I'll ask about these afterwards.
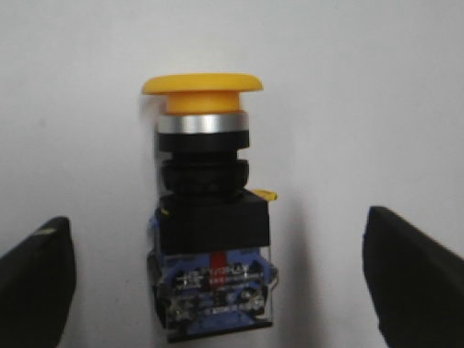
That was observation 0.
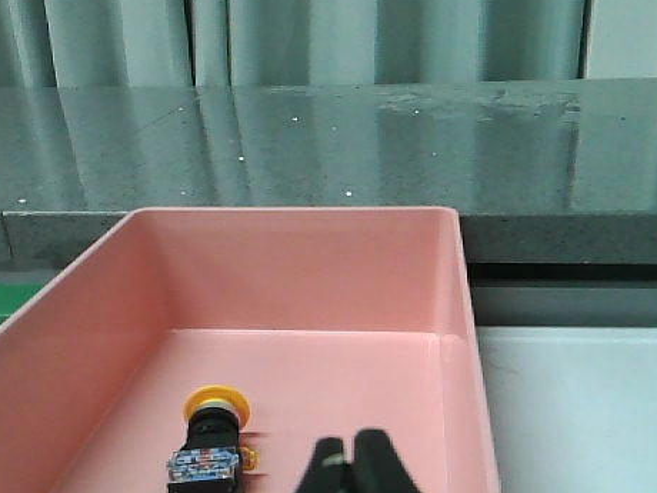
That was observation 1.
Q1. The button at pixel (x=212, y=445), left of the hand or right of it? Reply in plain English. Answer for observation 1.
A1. Left, as far as I can tell.

